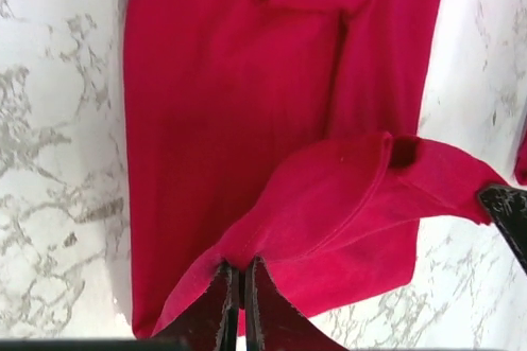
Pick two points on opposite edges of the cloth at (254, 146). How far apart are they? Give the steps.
Physical span ≈ 17.6 cm
Edge pixels: (128, 146), (449, 146)
Apparent span = 449 − 128 = 321 px
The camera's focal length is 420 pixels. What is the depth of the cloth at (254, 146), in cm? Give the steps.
Distance from the camera = focal length × physical span / apparent span = 420 × 17.6 / 321 = 23.0 cm
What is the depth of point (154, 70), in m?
0.21
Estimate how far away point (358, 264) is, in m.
0.31
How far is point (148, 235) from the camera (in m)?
0.23
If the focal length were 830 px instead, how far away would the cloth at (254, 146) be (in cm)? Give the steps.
Distance from the camera = focal length × physical span / apparent span = 830 × 17.6 / 321 = 45.5 cm
